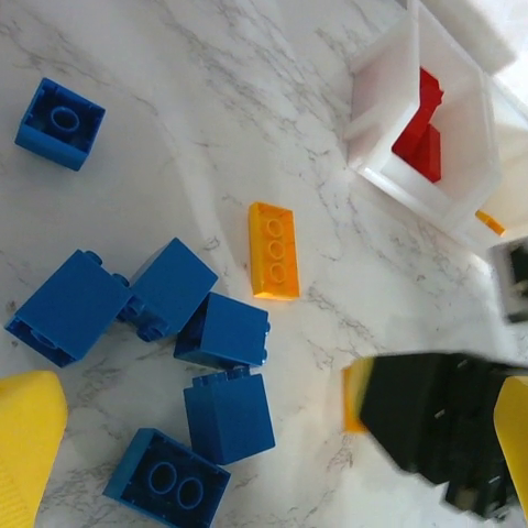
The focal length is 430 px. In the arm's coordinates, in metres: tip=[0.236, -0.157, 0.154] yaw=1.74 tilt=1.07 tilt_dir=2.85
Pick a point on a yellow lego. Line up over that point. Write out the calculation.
Yellow lego: pixel (271, 222)
Spot straight below the gripper: (84, 414)
Offset right in the picture ≈ 0.097 m
Offset up in the picture ≈ 0.128 m
Picture right, in the arm's axes = (cos(yaw), sin(yaw)) = (cos(1.74), sin(1.74)) = (-0.168, 0.986)
Picture up, in the arm's axes = (-sin(yaw), cos(yaw)) = (-0.986, -0.168)
Move = offset right * picture right + offset up * picture up = 0.097 * (-0.168, 0.986) + 0.128 * (-0.986, -0.168) = (-0.143, 0.074) m
Target = tip + move = (0.236, -0.157) + (-0.143, 0.074) = (0.093, -0.083) m
Distance to move = sqrt((-0.143)^2 + 0.074^2) = 0.161 m
Lined up before moving (within 0.02 m)? 0.161 >= 0.02, so no
